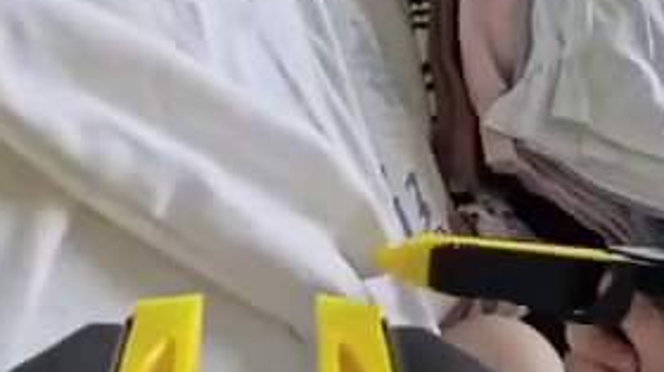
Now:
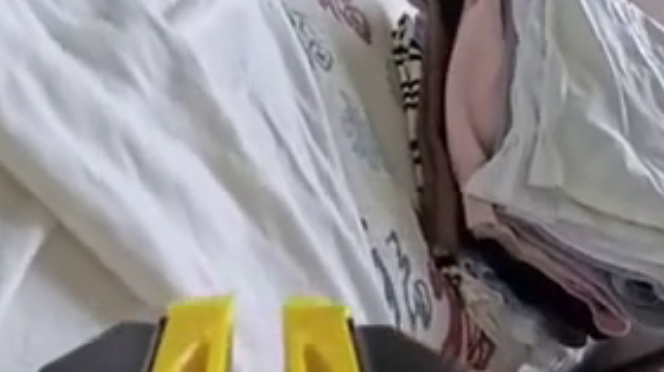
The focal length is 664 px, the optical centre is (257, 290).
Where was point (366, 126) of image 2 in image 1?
[379, 55]
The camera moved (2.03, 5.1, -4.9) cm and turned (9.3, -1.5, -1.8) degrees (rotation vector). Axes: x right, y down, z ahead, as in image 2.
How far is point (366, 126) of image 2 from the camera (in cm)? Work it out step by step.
Match in image 1: (379, 55)
Lens distortion: too large to triangulate
Depth ≈ 63.8 cm
